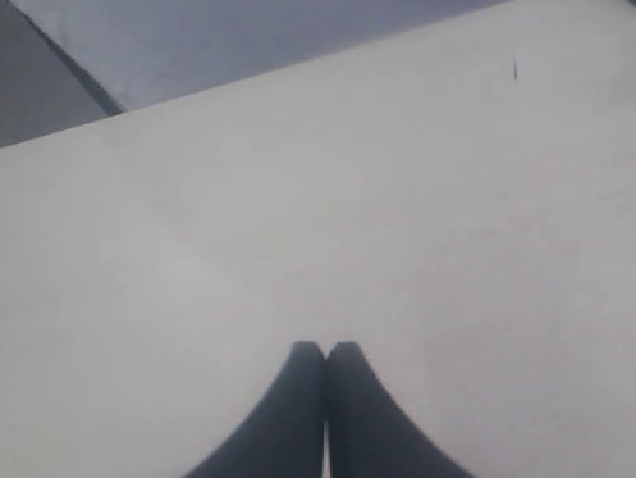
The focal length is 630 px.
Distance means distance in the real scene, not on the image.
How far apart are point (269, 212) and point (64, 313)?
16.9cm

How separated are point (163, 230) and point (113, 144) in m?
0.121

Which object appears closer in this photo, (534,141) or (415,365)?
(415,365)

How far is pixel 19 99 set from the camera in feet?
6.235

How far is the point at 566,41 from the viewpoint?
0.483 meters

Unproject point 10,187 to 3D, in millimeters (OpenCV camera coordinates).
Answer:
(-273, -46, 572)

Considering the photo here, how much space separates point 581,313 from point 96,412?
0.313 metres

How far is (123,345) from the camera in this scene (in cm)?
44.6

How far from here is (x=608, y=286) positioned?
1.216 feet

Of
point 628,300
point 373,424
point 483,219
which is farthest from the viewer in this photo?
point 483,219

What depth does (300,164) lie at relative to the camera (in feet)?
1.611

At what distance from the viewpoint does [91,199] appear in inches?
21.05

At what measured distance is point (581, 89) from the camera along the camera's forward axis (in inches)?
17.89

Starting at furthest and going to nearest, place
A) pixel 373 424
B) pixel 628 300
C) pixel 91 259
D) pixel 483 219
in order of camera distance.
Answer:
pixel 91 259
pixel 483 219
pixel 628 300
pixel 373 424

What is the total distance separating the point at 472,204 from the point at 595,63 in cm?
15.0

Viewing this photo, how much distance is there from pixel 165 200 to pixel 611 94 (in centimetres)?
34.4

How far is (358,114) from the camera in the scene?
50.2 cm

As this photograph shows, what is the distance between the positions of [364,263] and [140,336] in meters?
0.165

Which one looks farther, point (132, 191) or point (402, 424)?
point (132, 191)

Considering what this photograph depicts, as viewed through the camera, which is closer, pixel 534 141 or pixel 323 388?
pixel 323 388

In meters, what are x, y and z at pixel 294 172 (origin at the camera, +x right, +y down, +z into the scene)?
(-0.018, -0.052, 0.487)

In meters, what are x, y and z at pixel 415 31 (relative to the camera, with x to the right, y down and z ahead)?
(0.083, -0.177, 0.537)

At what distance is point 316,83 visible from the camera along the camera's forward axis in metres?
0.535
